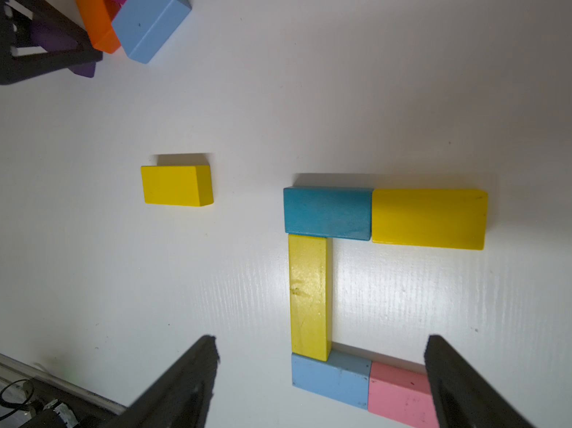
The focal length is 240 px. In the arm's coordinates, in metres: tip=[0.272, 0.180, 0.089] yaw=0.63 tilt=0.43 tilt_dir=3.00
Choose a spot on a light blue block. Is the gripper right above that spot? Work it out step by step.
Light blue block: at (335, 378)
Going straight down, the gripper lands at: (354, 272)
Error right in the image ~ -0.009 m
Error up in the image ~ -0.074 m
Image right, in the arm's axes = (cos(yaw), sin(yaw)) = (cos(0.63), sin(0.63)) = (0.808, 0.589)
Image up, in the arm's axes = (-sin(yaw), cos(yaw)) = (-0.589, 0.808)
Move = error right * image right + error up * image up = -0.009 * (0.808, 0.589) + (-0.074) * (-0.589, 0.808) = (0.036, -0.065) m
Target = tip + move = (0.272, 0.180) + (0.036, -0.065) = (0.308, 0.115) m
Distance to move = sqrt(0.036**2 + (-0.065)**2) = 0.074 m
Lined up (within 0.02 m)? 0.074 >= 0.02, so no
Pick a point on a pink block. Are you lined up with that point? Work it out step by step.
Pink block: at (400, 400)
Going straight down, the gripper lands at: (354, 272)
Error right in the image ~ 0.036 m
Error up in the image ~ -0.076 m
Image right, in the arm's axes = (cos(yaw), sin(yaw)) = (cos(0.63), sin(0.63)) = (0.808, 0.589)
Image up, in the arm's axes = (-sin(yaw), cos(yaw)) = (-0.589, 0.808)
Move = error right * image right + error up * image up = 0.036 * (0.808, 0.589) + (-0.076) * (-0.589, 0.808) = (0.074, -0.040) m
Target = tip + move = (0.272, 0.180) + (0.074, -0.040) = (0.346, 0.140) m
Distance to move = sqrt(0.074**2 + (-0.040)**2) = 0.084 m
Lined up (within 0.02 m)? 0.084 >= 0.02, so no
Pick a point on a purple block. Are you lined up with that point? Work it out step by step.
Purple block: at (51, 40)
Going straight down, the gripper lands at: (354, 272)
Error right in the image ~ -0.243 m
Error up in the image ~ 0.160 m
Image right, in the arm's axes = (cos(yaw), sin(yaw)) = (cos(0.63), sin(0.63)) = (0.808, 0.589)
Image up, in the arm's axes = (-sin(yaw), cos(yaw)) = (-0.589, 0.808)
Move = error right * image right + error up * image up = -0.243 * (0.808, 0.589) + 0.160 * (-0.589, 0.808) = (-0.291, -0.014) m
Target = tip + move = (0.272, 0.180) + (-0.291, -0.014) = (-0.019, 0.166) m
Distance to move = sqrt((-0.291)**2 + (-0.014)**2) = 0.291 m
Lined up (within 0.02 m)? 0.291 >= 0.02, so no
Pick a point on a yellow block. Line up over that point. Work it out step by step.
Yellow block: at (439, 218)
Going straight down, the gripper lands at: (354, 272)
Error right in the image ~ 0.049 m
Error up in the image ~ 0.042 m
Image right, in the arm's axes = (cos(yaw), sin(yaw)) = (cos(0.63), sin(0.63)) = (0.808, 0.589)
Image up, in the arm's axes = (-sin(yaw), cos(yaw)) = (-0.589, 0.808)
Move = error right * image right + error up * image up = 0.049 * (0.808, 0.589) + 0.042 * (-0.589, 0.808) = (0.015, 0.063) m
Target = tip + move = (0.272, 0.180) + (0.015, 0.063) = (0.287, 0.243) m
Distance to move = sqrt(0.015**2 + 0.063**2) = 0.065 m
Lined up before moving (within 0.02 m)? 0.065 >= 0.02, so no
